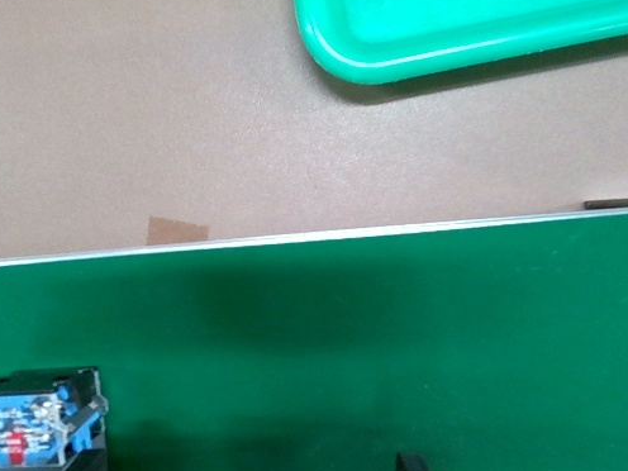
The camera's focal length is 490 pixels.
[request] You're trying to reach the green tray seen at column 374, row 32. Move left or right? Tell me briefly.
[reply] Right, as far as I can tell.
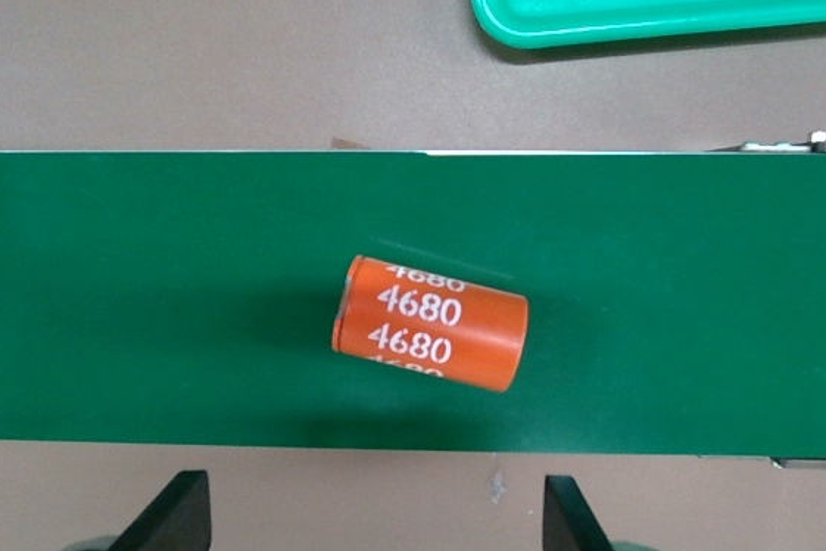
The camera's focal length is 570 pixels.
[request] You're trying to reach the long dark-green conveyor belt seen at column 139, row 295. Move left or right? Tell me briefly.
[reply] Left, as far as I can tell.
